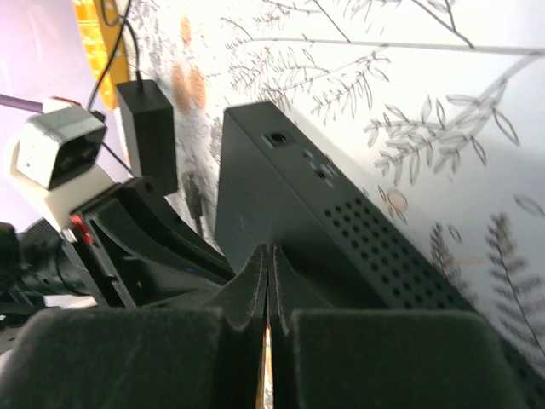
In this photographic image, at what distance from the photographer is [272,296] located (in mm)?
89

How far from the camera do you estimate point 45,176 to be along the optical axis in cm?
19.9

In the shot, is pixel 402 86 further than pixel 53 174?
No

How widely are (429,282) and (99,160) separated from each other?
0.699 m

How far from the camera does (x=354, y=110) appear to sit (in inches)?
4.77

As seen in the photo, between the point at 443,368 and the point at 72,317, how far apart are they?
0.036 metres

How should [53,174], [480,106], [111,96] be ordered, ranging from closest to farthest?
1. [480,106]
2. [53,174]
3. [111,96]

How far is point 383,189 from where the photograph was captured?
12.1 centimetres

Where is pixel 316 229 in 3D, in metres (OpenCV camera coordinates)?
(0.015, 0.008, 0.119)

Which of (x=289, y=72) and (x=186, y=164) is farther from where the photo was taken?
(x=186, y=164)

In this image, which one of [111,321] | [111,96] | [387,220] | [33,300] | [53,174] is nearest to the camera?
[111,321]

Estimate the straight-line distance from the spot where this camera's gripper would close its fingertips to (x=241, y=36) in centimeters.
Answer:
11.0

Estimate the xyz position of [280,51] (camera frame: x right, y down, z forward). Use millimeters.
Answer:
(3, -69, 147)

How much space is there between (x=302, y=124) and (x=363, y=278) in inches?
2.95

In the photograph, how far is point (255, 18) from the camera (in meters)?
0.156

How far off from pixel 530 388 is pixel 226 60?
0.635 ft

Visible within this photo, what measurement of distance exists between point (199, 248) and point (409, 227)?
0.160 m

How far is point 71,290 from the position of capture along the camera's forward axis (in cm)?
24.9

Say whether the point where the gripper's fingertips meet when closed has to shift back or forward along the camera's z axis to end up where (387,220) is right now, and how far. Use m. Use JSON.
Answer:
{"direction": "back", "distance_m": 0.028}

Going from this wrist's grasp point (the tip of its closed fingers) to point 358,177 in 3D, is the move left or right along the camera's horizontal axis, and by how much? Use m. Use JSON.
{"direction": "right", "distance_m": 0.035}

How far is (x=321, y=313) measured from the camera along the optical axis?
34 mm

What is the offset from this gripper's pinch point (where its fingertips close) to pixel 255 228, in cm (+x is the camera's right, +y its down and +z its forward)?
(-0.7, -0.9, 1.4)

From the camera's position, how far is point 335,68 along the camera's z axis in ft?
0.404

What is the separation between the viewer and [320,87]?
133 mm

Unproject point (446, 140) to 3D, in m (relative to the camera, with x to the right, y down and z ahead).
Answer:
(0.050, -0.020, 0.095)

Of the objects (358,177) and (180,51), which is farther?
(180,51)
